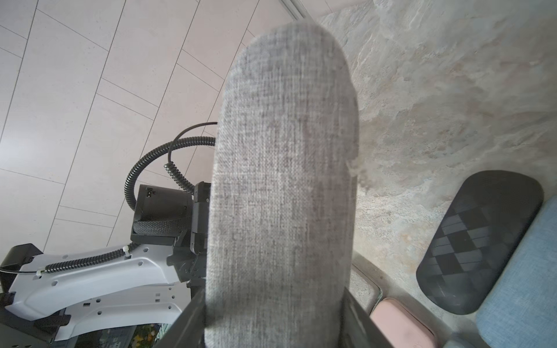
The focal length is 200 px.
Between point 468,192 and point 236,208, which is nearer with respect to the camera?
point 236,208

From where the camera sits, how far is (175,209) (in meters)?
0.260

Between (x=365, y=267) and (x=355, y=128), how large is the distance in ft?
1.049

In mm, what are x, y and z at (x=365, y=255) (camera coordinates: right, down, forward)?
(161, 115, 331)

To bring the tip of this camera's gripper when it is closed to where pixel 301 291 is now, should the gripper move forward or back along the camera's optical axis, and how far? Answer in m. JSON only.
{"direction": "back", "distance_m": 0.025}

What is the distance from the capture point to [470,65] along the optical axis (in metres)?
0.294

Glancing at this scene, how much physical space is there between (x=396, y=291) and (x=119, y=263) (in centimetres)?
39.6

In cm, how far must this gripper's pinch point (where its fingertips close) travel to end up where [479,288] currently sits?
25.2

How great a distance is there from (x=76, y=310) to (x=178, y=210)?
0.769ft

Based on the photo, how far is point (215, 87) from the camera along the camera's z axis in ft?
2.024

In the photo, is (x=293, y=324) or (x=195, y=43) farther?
(x=195, y=43)

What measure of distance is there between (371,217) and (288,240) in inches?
12.66

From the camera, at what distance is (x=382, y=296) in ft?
0.968

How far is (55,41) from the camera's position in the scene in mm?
436

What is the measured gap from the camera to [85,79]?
0.477 m

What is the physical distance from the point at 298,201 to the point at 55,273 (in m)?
0.350

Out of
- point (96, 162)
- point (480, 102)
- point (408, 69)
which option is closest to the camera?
point (480, 102)

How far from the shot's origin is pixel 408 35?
0.381 metres

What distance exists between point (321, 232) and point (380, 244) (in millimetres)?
307

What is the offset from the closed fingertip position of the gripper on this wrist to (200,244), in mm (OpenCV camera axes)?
(-77, 11, 118)

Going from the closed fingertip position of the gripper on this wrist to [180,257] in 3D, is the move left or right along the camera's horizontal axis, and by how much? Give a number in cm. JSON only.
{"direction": "left", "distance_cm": 13.3}

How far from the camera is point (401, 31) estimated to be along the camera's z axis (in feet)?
1.301

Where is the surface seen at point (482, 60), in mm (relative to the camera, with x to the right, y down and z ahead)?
(309, -167, 284)

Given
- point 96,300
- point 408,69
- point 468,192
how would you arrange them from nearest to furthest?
point 468,192 → point 96,300 → point 408,69

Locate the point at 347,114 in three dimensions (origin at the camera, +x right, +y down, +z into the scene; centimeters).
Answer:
(2.8, -2.3, 7.0)

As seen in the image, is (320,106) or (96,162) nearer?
(320,106)

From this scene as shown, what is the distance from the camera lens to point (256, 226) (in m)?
0.071
